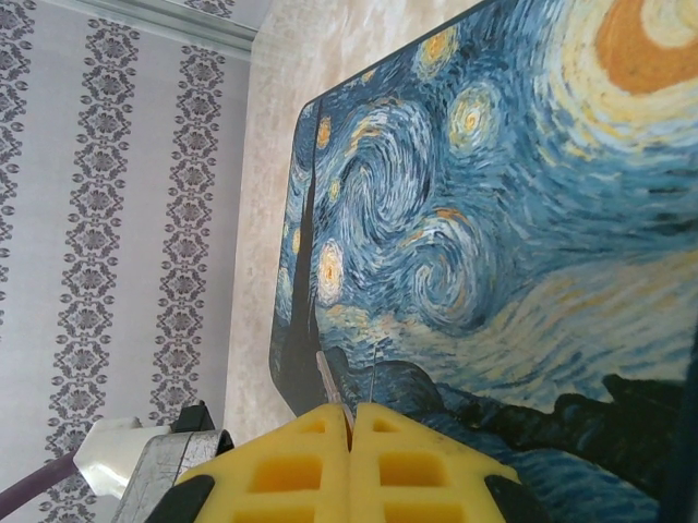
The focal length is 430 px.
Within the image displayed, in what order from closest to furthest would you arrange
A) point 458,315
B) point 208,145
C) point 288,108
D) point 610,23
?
point 610,23 → point 458,315 → point 288,108 → point 208,145

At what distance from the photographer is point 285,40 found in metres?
0.514

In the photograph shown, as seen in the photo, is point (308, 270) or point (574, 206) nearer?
point (574, 206)

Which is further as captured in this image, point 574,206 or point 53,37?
point 53,37

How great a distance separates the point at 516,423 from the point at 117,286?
0.693 metres

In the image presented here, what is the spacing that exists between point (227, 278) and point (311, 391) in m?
0.601

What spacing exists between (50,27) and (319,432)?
78.7cm

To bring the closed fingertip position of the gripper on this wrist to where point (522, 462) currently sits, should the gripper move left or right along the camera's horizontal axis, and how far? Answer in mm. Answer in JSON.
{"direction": "right", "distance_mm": 30}

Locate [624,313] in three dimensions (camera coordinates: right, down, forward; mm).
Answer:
(40, 7, 62)

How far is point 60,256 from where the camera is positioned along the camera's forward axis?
0.620 meters

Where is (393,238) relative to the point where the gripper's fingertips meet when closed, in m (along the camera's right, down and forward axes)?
(0.011, -0.043, 0.024)

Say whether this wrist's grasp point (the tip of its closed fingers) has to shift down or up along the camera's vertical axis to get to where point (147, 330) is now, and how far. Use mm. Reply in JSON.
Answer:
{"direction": "down", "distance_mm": 66}

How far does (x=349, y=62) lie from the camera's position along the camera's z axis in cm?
33.4

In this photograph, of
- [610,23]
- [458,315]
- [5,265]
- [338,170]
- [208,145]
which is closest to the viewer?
[610,23]

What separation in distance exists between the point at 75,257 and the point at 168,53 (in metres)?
0.356

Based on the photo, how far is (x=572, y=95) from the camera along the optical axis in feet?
0.233

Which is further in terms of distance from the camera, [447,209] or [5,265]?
[5,265]

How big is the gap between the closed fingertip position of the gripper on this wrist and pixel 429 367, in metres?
0.022

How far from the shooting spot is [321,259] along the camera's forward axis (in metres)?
0.158

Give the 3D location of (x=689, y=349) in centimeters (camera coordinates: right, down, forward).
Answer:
(4.4, 1.1, 5.5)

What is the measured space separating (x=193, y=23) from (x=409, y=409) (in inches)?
30.47

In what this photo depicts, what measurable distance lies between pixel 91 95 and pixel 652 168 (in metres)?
0.765

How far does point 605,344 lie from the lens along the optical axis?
0.209 feet

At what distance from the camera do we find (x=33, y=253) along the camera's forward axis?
23.81 inches

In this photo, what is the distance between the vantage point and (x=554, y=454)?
0.069 m

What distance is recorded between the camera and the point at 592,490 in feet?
0.210

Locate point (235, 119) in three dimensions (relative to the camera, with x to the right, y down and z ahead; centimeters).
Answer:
(-19.8, -25.5, 74.0)
